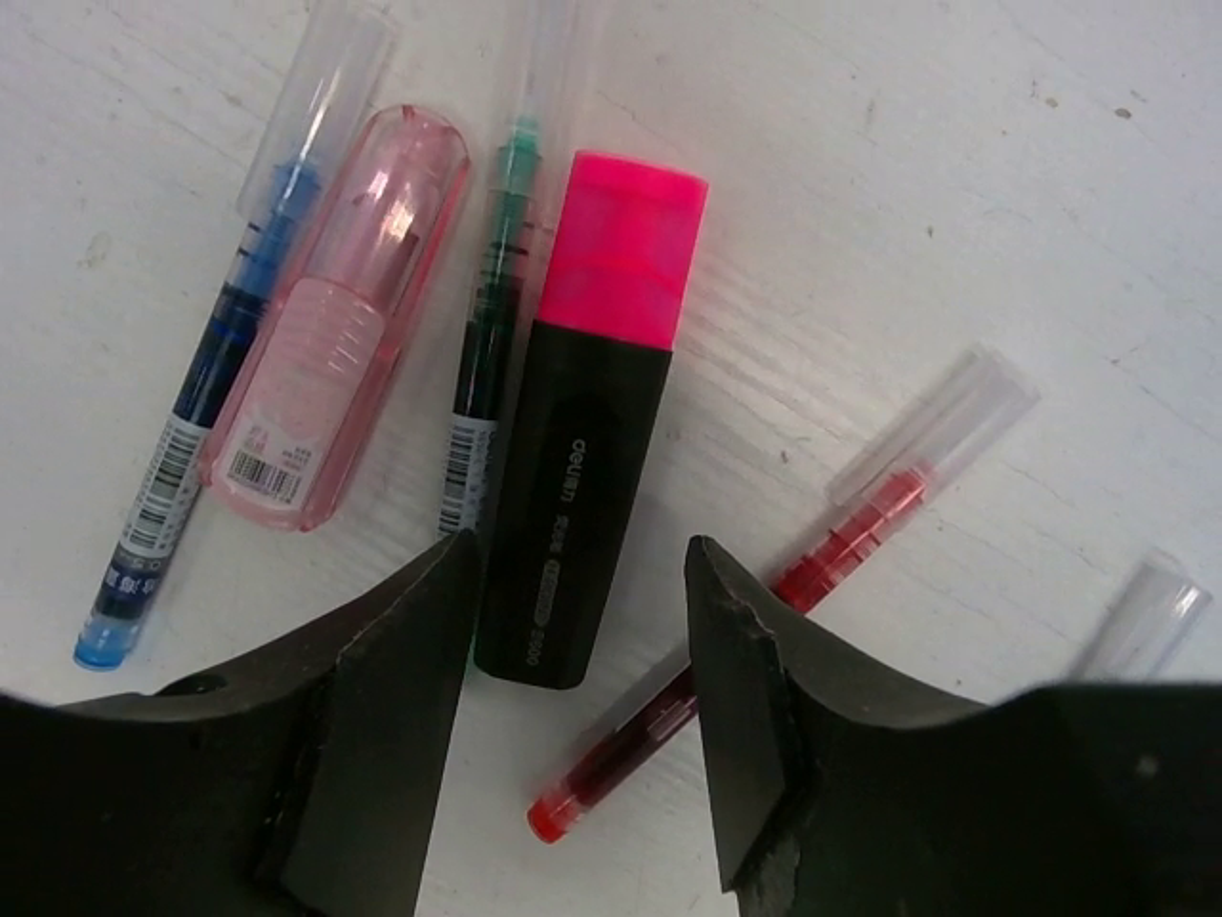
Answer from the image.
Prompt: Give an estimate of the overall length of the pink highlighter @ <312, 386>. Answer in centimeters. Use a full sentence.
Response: The overall length of the pink highlighter @ <312, 386> works out to 8.4 centimeters.

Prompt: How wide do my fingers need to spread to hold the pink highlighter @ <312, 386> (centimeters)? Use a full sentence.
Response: The estimated width of the pink highlighter @ <312, 386> is 2.5 centimeters.

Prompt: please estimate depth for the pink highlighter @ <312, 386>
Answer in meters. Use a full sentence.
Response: The pink highlighter @ <312, 386> has a depth from the camera of 0.141 meters.

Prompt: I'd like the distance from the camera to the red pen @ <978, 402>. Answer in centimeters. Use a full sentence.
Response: From the lens, the red pen @ <978, 402> is about 15.8 centimeters away.

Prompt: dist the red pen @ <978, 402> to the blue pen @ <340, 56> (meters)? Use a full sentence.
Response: The distance from the red pen @ <978, 402> to the blue pen @ <340, 56> is 0.146 meters.

